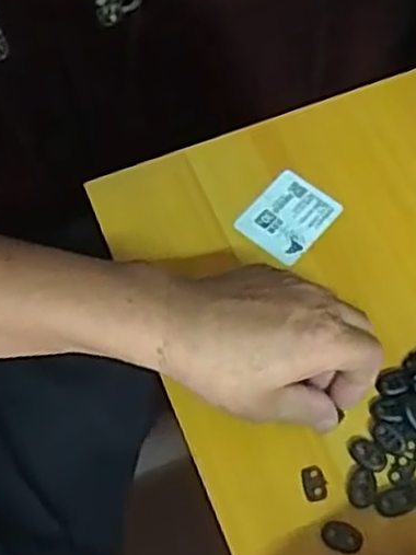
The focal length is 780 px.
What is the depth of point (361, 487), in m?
0.433
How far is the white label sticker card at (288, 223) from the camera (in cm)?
51.6
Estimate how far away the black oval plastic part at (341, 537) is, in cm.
42.5
